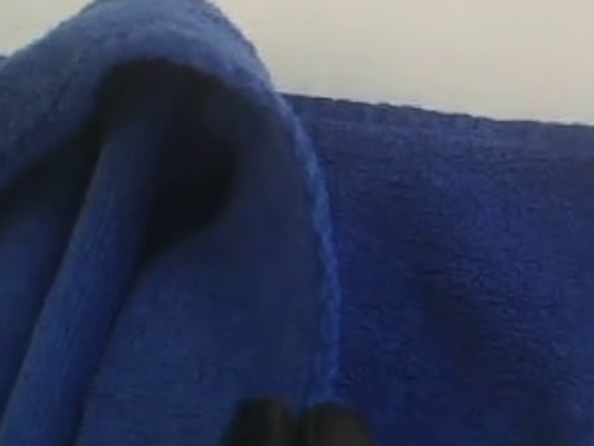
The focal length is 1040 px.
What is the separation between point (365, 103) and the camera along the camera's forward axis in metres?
0.200

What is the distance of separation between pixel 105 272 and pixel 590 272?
0.083 m

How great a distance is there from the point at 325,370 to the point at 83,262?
0.047m

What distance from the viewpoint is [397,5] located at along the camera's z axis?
8.22 inches

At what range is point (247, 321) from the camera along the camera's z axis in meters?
0.178

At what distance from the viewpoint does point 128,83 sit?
0.588 feet

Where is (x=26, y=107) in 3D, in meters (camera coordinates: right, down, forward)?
(-0.048, -0.020, 0.185)

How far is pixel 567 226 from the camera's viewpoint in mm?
177

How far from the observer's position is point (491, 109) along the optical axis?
19.3 cm

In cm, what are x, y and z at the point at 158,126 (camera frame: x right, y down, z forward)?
(-2.4, -1.7, 18.1)

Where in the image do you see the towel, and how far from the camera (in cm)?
(531, 294), 17.4 cm

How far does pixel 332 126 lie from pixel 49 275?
6.0 centimetres

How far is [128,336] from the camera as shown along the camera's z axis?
18.5 centimetres

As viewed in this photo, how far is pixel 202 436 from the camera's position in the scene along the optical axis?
0.173m

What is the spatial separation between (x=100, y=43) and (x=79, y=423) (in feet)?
0.213
